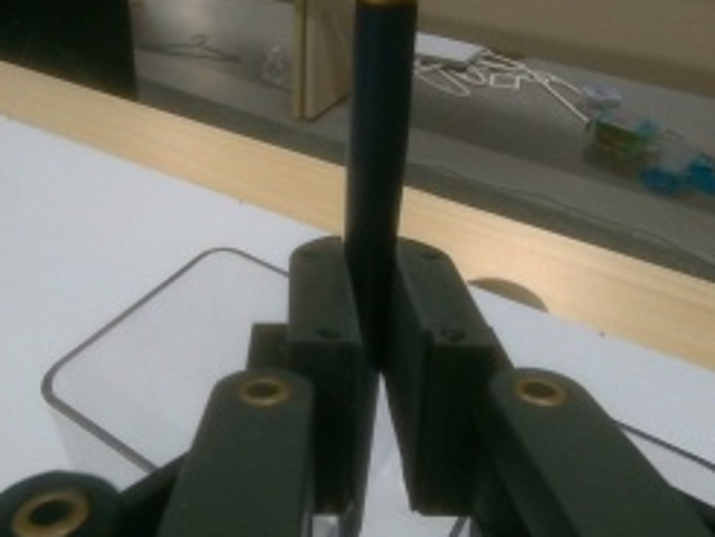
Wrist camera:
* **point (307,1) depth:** 1.53 meters.
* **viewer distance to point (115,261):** 0.31 meters.
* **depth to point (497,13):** 1.39 meters.
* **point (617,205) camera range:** 1.58 meters.
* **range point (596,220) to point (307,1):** 0.87 meters.
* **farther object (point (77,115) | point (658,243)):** Point (658,243).
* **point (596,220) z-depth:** 1.54 meters.
